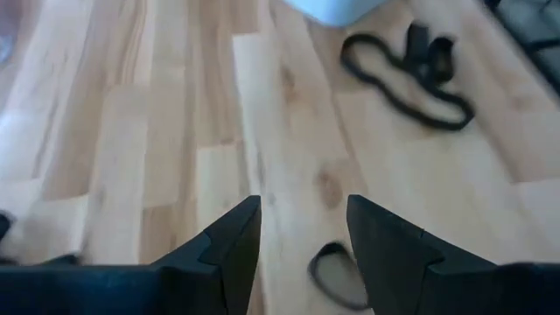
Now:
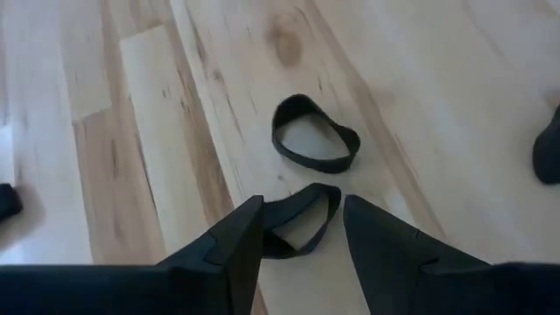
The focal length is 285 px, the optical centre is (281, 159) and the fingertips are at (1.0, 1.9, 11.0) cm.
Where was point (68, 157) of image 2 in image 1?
[131, 241]
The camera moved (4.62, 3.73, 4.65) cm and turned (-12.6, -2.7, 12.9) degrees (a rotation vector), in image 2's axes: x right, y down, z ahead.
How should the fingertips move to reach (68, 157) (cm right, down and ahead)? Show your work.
Match in image 1: (131, 241)
Lens distortion: small
Corrected for the turn = (131, 241) rotated by (12.6, 2.7, -12.9) degrees = (168, 203)
Disparity in x = 168 - 68 = 100 px
Pixels from centre = 168 - 281 = -113 px
Depth = (focal length × move right - pixels from centre × move ahead) / disparity = (285 × 4.62 - (-113) × 4.65) / 100 = (1316.7 - (-525.45)) / 100 = 1842.15 / 100 = 18.4 cm
Right of the camera ≈ -14.0 cm
Down from the camera ≈ -0.1 cm
Offset = (right, down, depth) - fingertips = (-14.0, -0.1, 18.4) - (1.0, 1.9, 11.0) = (-15.0, -2.0, 7.4) cm
Is that point where the fingertips would close? no
